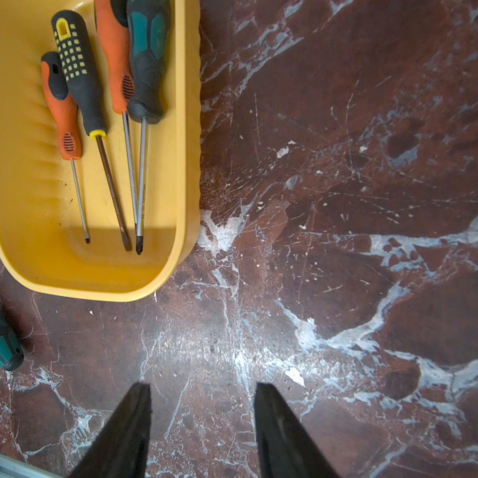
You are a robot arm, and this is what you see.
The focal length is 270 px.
To find the orange screwdriver at pixel (62,105) in a copy of this photo flipped top-to-bottom, should you look on the right or left?
=> left
If the robot was trying to centre the green-handled screwdriver at pixel (1,345), did its aim overshoot to the left?
=> no
If the camera pans left, will the green-handled screwdriver at pixel (1,345) drift toward the middle of the frame?
=> yes
